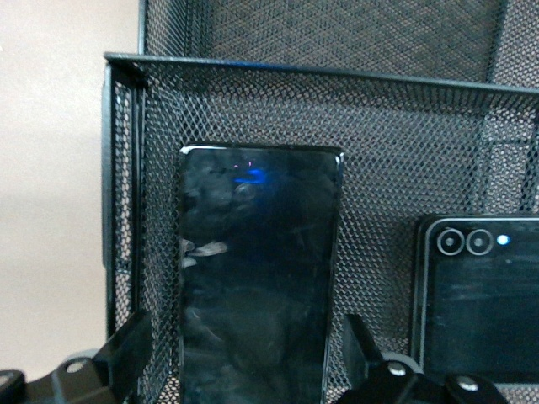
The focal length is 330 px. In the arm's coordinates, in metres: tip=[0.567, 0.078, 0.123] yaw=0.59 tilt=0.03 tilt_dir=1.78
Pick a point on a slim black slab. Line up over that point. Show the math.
Slim black slab: at (257, 278)
Spot straight below the gripper: (250, 321)
Error right in the image ≈ 0.004 m
Error up in the image ≈ 0.025 m
Image right, in the arm's axes = (cos(yaw), sin(yaw)) = (cos(0.59), sin(0.59)) = (0.831, 0.556)
Image up, in the arm's axes = (-sin(yaw), cos(yaw)) = (-0.556, 0.831)
Move = error right · image right + error up · image up = 0.004 · (0.831, 0.556) + 0.025 · (-0.556, 0.831) = (-0.011, 0.023) m
Goal = tip + move = (0.567, 0.078) + (-0.011, 0.023) = (0.556, 0.101) m
Distance to move = √((-0.011)² + 0.023²) = 0.025 m
Lined up to begin with (within 0.02 m)? 0.025 ≥ 0.02, so no
